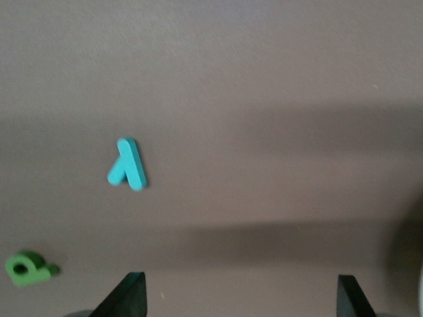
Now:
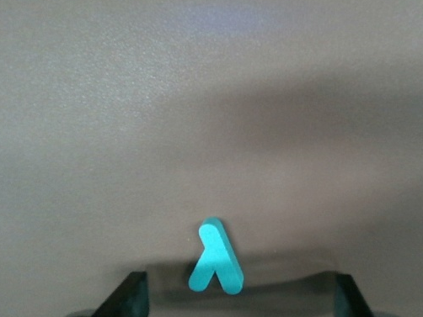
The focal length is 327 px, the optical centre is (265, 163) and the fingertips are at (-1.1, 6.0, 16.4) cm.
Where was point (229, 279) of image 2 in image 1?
[135, 180]
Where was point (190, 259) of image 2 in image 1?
[109, 161]
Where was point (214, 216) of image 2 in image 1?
[130, 136]
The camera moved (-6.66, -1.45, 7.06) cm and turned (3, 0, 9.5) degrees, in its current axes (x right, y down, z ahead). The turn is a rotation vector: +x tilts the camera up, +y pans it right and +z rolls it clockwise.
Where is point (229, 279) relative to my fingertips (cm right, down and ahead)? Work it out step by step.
Match in image 1: (135, 180)
Lens distortion: small
Without the rotation = (135, 180) rotated by (-3, 0, -9.5) degrees = (140, 219)
Disparity in x = 140 − 229 = -89 px
Pixels from centre = 140 − 265 = -125 px
Depth = (focal length × move right − pixels from centre × move ahead) / disparity = (327 × (-6.66) − (-125) × 7.06) / (-89) = (-2177.82 − (-882.5)) / (-89) = -1295.32 / (-89) = 14.6 cm
Right of the camera = (x − centre x) × depth / focal length = (229 − 265) × 14.6 / 327 = -1.6 cm
Down from the camera = (y − centre y) × depth / focal length = (279 − 163) × 14.6 / 327 = 5.2 cm
From the fingertips = (right, down, depth) − fingertips = (-1.6, 5.2, 14.6) − (-1.1, 6.0, 16.4) = (-0.5, -0.8, -1.8) cm
Would the fingertips close on that exact spot? yes
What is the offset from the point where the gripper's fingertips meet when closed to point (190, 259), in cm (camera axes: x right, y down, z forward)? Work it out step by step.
Match in image 1: (109, 161)
Lens distortion: small
Without the rotation = (109, 161) rotated by (-3, 0, -9.5) degrees = (112, 204)
Disparity in x = 112 − 190 = -78 px
Pixels from centre = 112 − 265 = -153 px
Depth = (focal length × move right − pixels from centre × move ahead) / disparity = (327 × (-6.66) − (-153) × 7.06) / (-78) = (-2177.82 − (-1080.18)) / (-78) = -1097.64 / (-78) = 14.1 cm
Right of the camera = (x − centre x) × depth / focal length = (190 − 265) × 14.1 / 327 = -3.2 cm
Down from the camera = (y − centre y) × depth / focal length = (259 − 163) × 14.1 / 327 = 4.1 cm
From the fingertips = (right, down, depth) − fingertips = (-3.2, 4.1, 14.1) − (-1.1, 6.0, 16.4) = (-2.1, -1.9, -2.3) cm
Would the fingertips close on that exact spot? no
